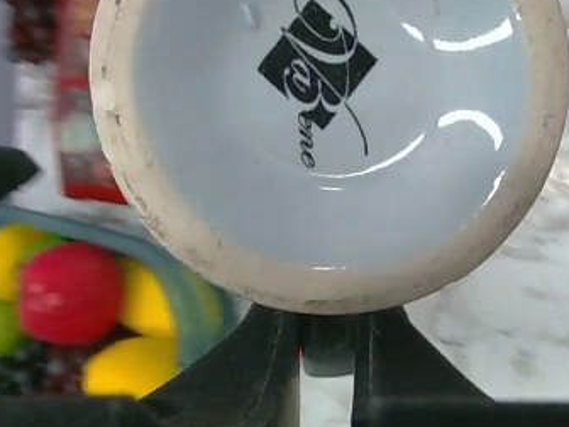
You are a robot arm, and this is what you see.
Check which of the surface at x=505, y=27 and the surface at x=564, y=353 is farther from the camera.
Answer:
the surface at x=564, y=353
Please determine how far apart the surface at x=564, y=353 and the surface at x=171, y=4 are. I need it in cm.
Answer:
roughly 35.9 centimeters
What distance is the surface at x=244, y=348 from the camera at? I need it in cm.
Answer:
roughly 9.8 centimeters
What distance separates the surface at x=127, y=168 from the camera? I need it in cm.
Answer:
roughly 9.3 centimeters
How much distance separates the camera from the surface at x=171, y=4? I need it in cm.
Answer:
roughly 8.8 centimeters
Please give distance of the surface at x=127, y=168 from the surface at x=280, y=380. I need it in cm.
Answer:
roughly 3.5 centimeters
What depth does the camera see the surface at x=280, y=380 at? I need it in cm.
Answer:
roughly 9.2 centimeters
